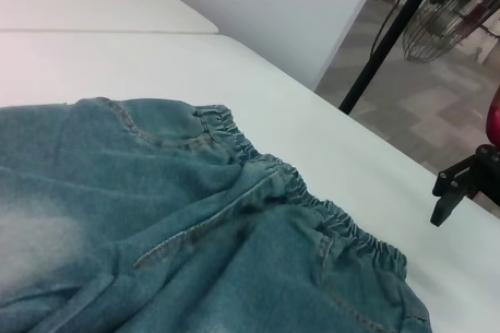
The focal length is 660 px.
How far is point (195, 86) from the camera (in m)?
0.709
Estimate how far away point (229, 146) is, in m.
0.521
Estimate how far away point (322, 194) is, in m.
0.634
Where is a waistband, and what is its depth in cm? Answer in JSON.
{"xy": [217, 119], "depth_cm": 54.3}
